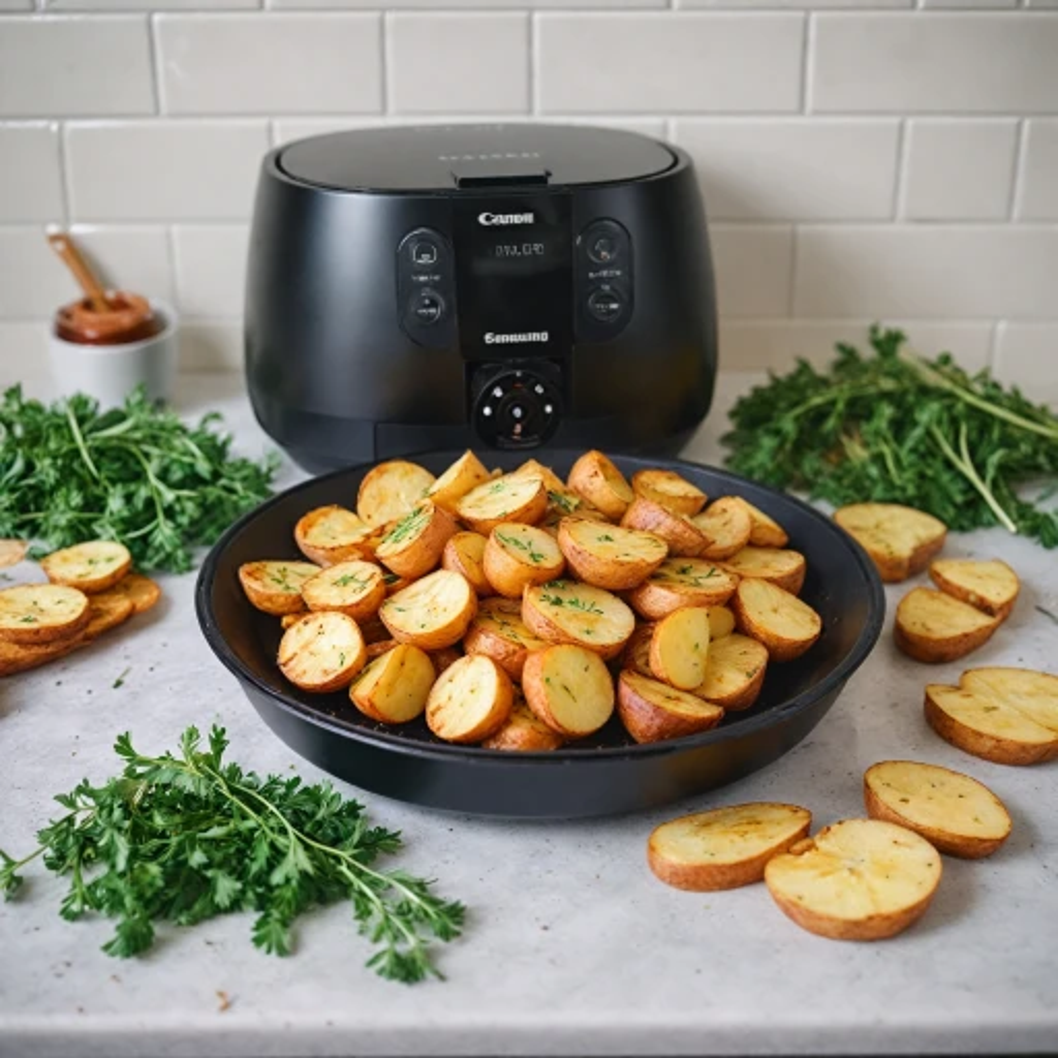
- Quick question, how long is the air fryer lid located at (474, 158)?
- The longest measurement of the air fryer lid located at (474, 158) is around 20.9 cm.
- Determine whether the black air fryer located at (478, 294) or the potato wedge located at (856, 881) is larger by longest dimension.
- If the black air fryer located at (478, 294) and the potato wedge located at (856, 881) were placed side by side, the bigger would be the black air fryer.
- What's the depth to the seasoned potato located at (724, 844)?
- The distance from the camera to the seasoned potato located at (724, 844) is 88.0 cm.
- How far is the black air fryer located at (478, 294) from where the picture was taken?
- Seen from the camera, the black air fryer located at (478, 294) lies at a depth of 111.3 cm.
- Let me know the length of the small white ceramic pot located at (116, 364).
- In the real world, the longest dimension of the small white ceramic pot located at (116, 364) is about 7.3 cm.
